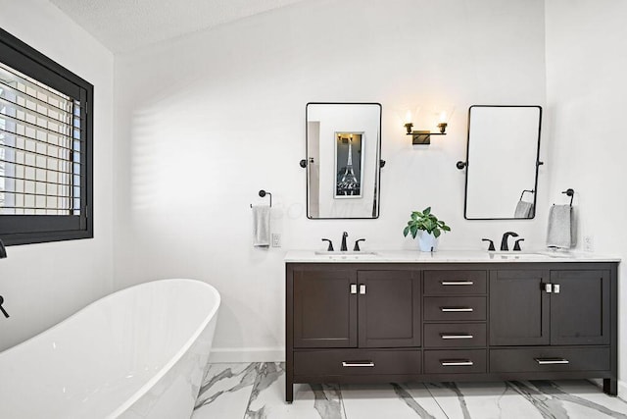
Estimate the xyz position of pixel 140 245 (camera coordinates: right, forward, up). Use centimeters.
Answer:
(-137, 319, -29)

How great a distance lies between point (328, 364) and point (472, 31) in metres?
2.78

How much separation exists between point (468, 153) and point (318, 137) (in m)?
1.20

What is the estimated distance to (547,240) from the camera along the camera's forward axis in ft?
10.1

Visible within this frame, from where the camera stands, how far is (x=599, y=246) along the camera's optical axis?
2.73 meters

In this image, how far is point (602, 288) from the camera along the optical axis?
2584mm

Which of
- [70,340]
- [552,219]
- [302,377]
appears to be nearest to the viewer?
[70,340]

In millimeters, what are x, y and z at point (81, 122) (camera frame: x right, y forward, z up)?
(-1600, 2785, 602)

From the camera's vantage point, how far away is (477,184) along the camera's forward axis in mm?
3207

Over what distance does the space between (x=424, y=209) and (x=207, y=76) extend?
2019 mm

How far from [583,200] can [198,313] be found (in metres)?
2.77

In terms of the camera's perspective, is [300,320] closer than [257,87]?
Yes

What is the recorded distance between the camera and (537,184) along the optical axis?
10.6 feet

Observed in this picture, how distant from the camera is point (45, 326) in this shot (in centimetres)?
236

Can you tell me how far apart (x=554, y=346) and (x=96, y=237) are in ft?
10.6

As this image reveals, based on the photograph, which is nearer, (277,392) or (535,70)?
(277,392)

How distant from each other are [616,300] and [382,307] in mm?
1498

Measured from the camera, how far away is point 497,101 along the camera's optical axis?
3.26 m

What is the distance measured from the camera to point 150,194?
125 inches

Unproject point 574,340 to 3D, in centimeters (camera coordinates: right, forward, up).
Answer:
(167, 259, -84)

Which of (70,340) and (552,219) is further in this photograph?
(552,219)

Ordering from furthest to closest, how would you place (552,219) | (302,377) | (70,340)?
(552,219)
(302,377)
(70,340)

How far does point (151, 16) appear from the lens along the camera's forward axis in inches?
111
